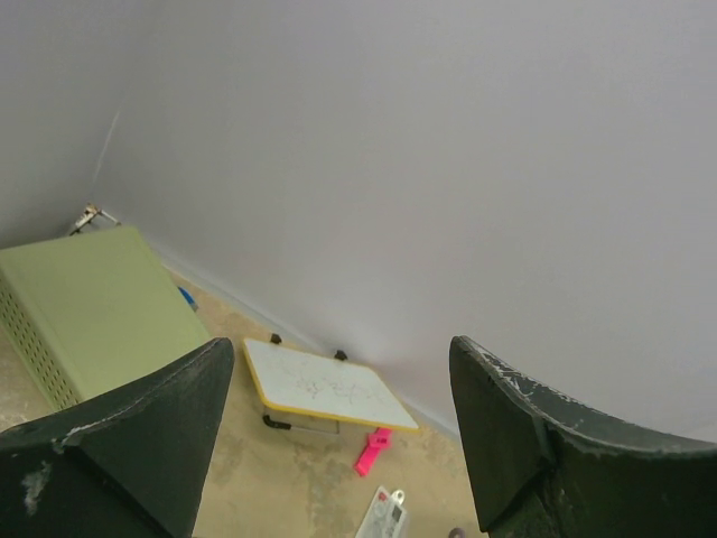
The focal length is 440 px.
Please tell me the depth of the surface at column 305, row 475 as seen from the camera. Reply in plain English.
Judging by eye, the surface at column 305, row 475 is 71.9cm from the camera.
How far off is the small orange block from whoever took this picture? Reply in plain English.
I don't see any small orange block in this image.
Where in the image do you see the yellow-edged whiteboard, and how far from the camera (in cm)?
column 325, row 387, 73.3cm
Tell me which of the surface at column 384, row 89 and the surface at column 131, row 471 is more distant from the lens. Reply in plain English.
Between the surface at column 131, row 471 and the surface at column 384, row 89, the one that lies farther from the camera is the surface at column 384, row 89.
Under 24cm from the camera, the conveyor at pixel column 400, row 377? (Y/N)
No conveyor in view, so I can't say.
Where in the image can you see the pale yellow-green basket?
column 101, row 308
